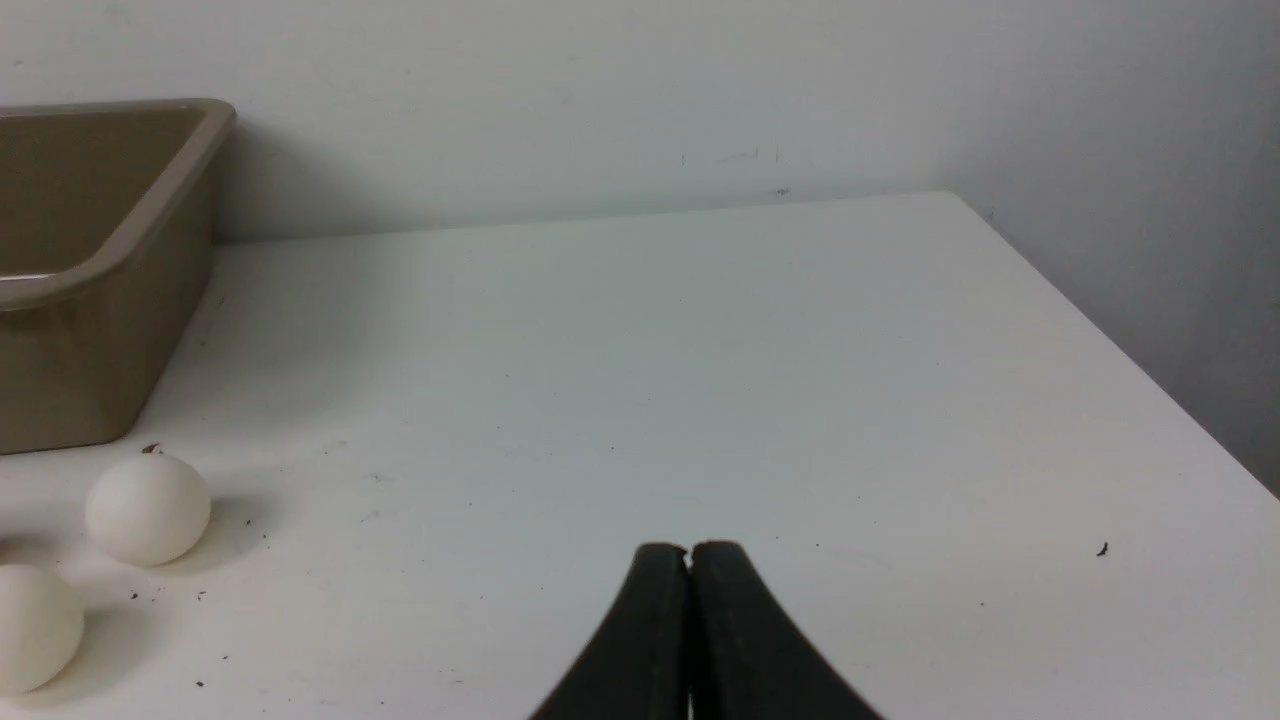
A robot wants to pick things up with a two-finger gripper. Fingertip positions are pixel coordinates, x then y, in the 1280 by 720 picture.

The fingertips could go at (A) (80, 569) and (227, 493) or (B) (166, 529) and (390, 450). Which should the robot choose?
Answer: A

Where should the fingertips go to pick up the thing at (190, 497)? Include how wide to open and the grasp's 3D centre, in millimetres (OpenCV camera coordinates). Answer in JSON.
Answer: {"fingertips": [[77, 558], [238, 514]], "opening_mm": 54, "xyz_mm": [-182, 58, 333]}

